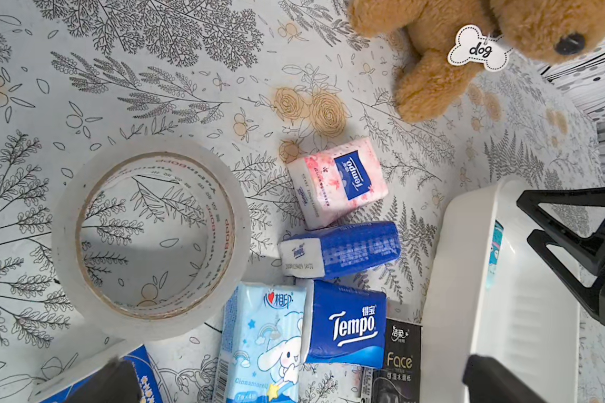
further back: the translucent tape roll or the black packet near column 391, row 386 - the black packet
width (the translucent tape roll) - 9.6 centimeters
